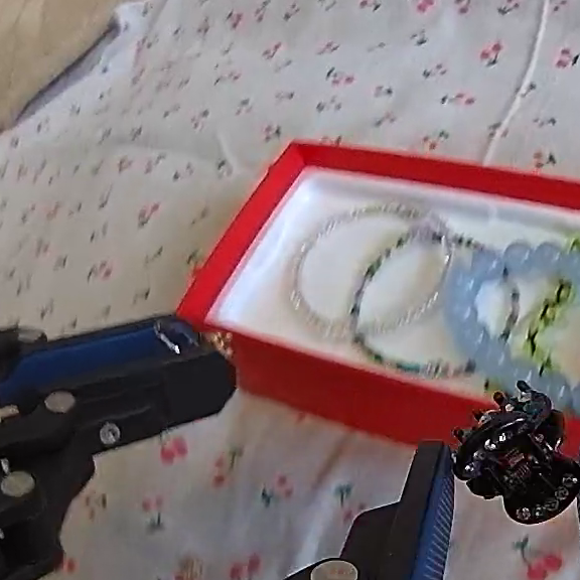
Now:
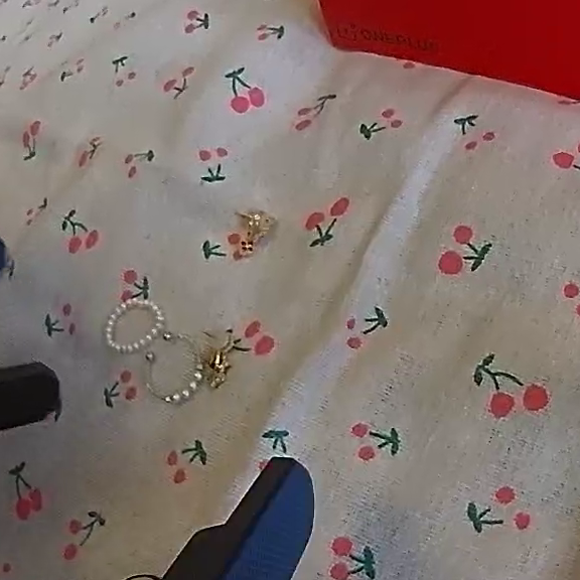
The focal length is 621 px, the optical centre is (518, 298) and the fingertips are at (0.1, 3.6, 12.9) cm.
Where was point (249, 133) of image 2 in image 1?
[177, 484]
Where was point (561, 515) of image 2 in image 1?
out of view
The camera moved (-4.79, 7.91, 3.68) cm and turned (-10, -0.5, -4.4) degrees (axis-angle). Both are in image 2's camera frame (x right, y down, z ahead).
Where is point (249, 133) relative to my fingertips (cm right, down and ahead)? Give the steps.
Match in image 1: (177, 484)
Lens distortion: too large to triangulate
Depth by eye ≈ 18.4 cm
Right of the camera ≈ -8.8 cm
Down from the camera ≈ -5.4 cm
From the fingertips = (right, down, depth) - fingertips = (-8.8, -5.4, 18.4) - (0.1, 3.6, 12.9) = (-8.9, -9.0, 5.5) cm
Between the fingers? no
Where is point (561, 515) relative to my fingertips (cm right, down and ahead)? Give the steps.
Match in image 1: out of view, so can't triangulate
Depth by eye ≈ 13.5 cm
Right of the camera ≈ 1.0 cm
Down from the camera ≈ 4.9 cm
From the fingertips = (right, down, depth) - fingertips = (1.0, 4.9, 13.5) - (0.1, 3.6, 12.9) = (0.9, 1.3, 0.6) cm
Between the fingers? maybe
